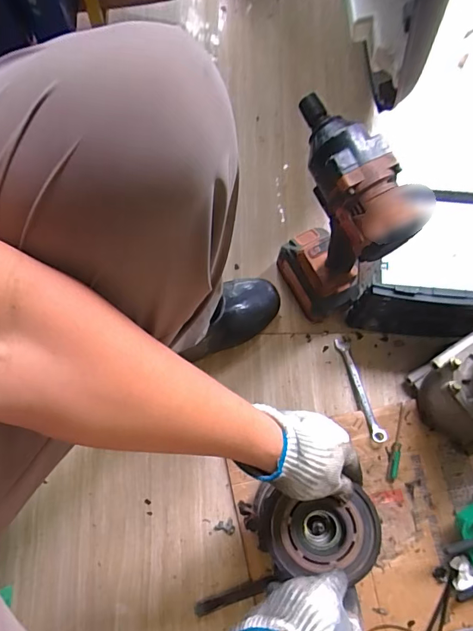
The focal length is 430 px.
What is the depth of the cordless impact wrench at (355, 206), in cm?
58.1
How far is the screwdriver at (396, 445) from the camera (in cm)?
66.4
